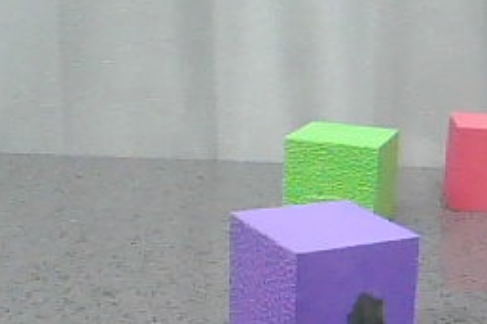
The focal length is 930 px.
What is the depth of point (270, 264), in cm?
37.6
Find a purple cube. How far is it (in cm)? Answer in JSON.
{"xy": [302, 260], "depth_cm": 35.9}
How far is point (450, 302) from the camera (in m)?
0.478
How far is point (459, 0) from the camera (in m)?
0.740
